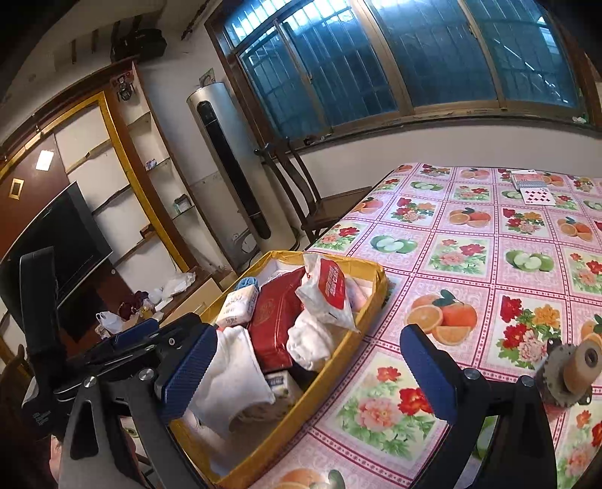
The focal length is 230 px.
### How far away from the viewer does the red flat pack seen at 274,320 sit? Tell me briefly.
It's 9.6 inches away.

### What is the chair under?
The window

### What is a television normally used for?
Watching programmes and videos

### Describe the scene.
A room has a table covered with a fruit-and-flower patterned cloth, and a yellow bin filled with packages and white cloths stands on it. Black gripper jaws with blue pads reach in from the bottom of the view. Behind are a wide window, a wooden chair, a tall silver-white unit, and a television by some shelves.

